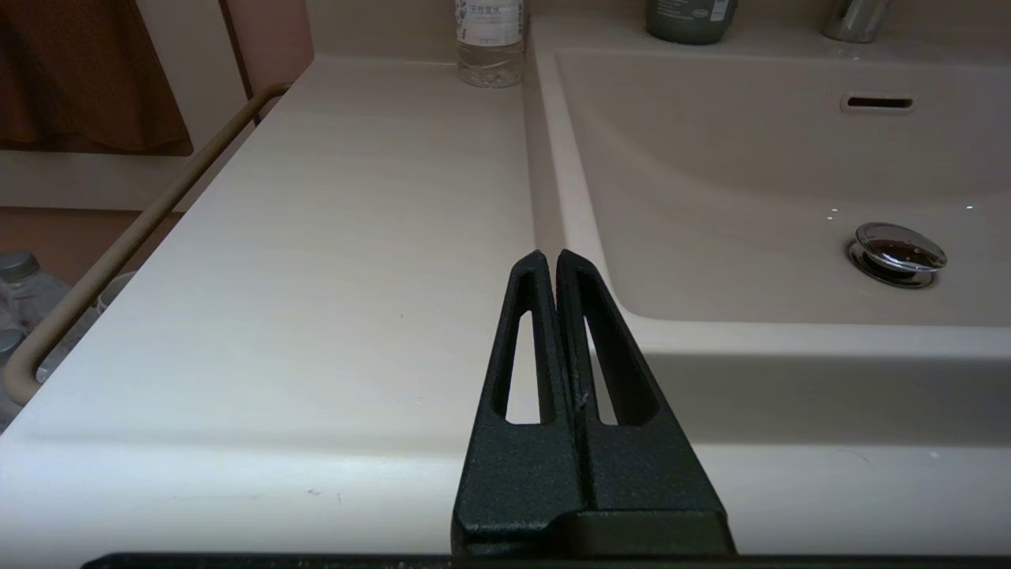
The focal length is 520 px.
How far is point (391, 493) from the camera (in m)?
0.197
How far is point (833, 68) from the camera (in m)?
0.439
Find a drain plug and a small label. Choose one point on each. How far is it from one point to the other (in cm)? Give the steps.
Drain plug: at (893, 254), depth ≈ 41.1 cm
Small label: at (479, 24), depth ≈ 46.8 cm
Gap across the image ≈ 40.0 cm
Depth gap = 46.8 − 41.1 = 5.7 cm
Total distance = √(gap across the image² + depth gap²) = √(40.0² + 5.7²) = 40.4 cm
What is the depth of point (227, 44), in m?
0.532
